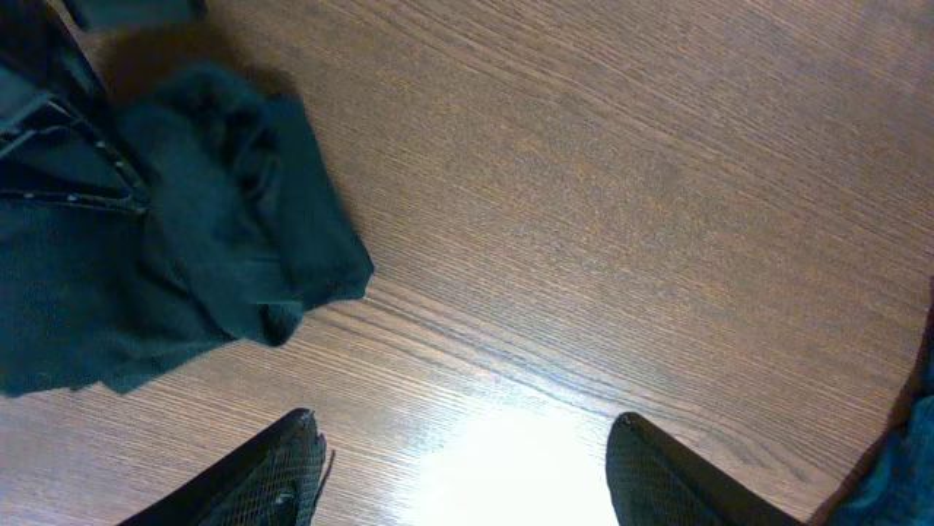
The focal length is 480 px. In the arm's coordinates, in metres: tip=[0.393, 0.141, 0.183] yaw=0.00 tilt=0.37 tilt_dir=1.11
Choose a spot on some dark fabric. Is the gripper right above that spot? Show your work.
Dark fabric: pixel (134, 291)
Where the gripper would land: (408, 288)
Error right in the picture ≈ -0.140 m
Error up in the picture ≈ 0.005 m
Picture right, in the arm's axes = (cos(yaw), sin(yaw)) = (cos(0.00), sin(0.00)) = (1.000, 0.000)
Picture up, in the arm's axes = (-sin(yaw), cos(yaw)) = (0.000, 1.000)
Move = error right × picture right + error up × picture up = -0.140 × (1.000, 0.000) + 0.005 × (0.000, 1.000) = (-0.140, 0.005) m
Target = tip + move = (0.393, 0.141) + (-0.140, 0.005) = (0.253, 0.146) m
Distance to move = √((-0.140)² + 0.005²) = 0.140 m
Lined up (within 0.02 m)? 0.140 ≥ 0.02, so no
